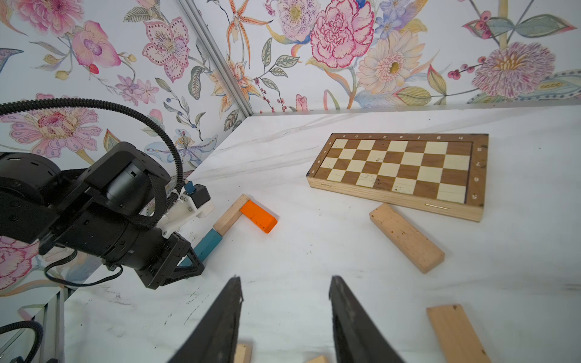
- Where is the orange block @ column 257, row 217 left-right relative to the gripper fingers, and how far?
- Estimate: 52 mm left.
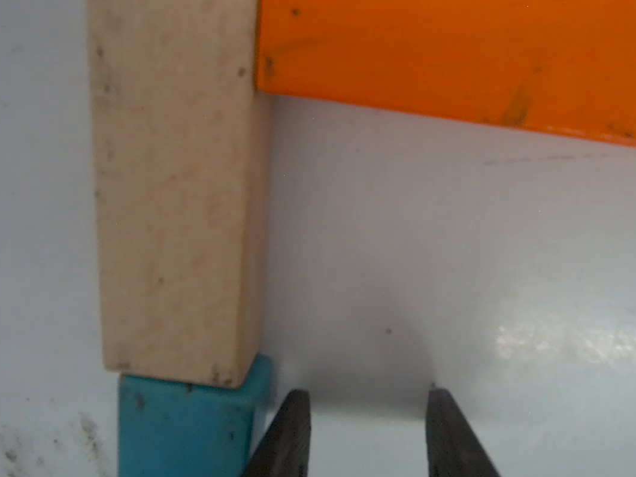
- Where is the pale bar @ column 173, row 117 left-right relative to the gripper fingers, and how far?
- Estimate: 35 mm left.
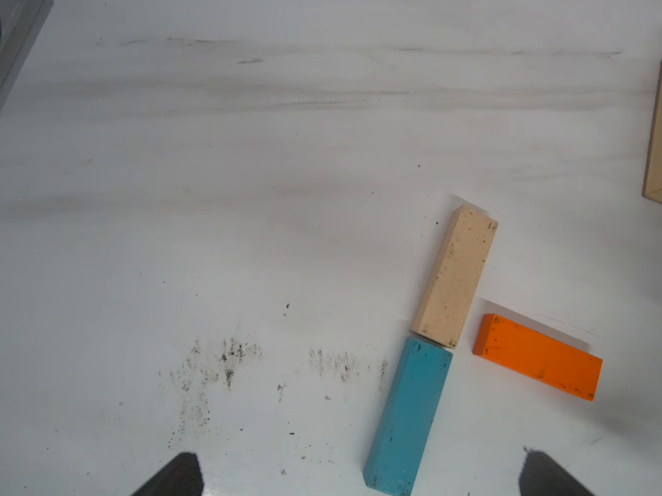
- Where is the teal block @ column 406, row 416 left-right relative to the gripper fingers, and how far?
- Estimate: 27 mm right.
